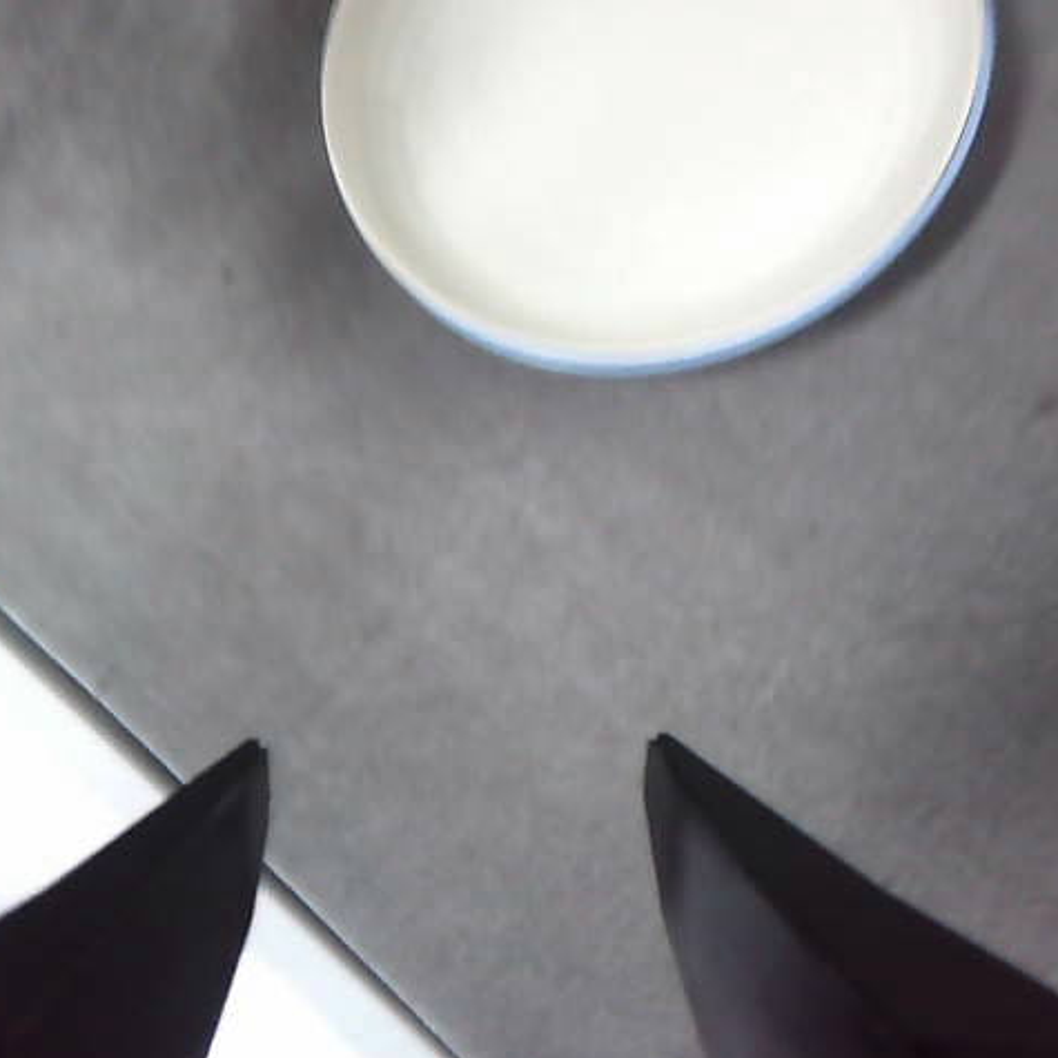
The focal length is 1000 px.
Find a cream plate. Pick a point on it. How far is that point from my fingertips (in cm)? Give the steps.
Where the fingertips would meet: at (459, 772), depth ≈ 12.3 cm
Cream plate: at (658, 157), depth ≈ 32.9 cm
Forward = object depth - fingertip depth = 32.9 - 12.3 = 20.6 cm
Right of the fingertips ≈ 6.6 cm
Down from the fingertips ≈ -15.2 cm
Straight-line distance = √(forward² + right² + down²) = √(20.6² + 6.6² + (-15.2)²) = 26.4 cm
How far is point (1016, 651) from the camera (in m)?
0.28
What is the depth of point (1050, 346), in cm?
28.9
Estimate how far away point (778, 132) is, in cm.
31.9
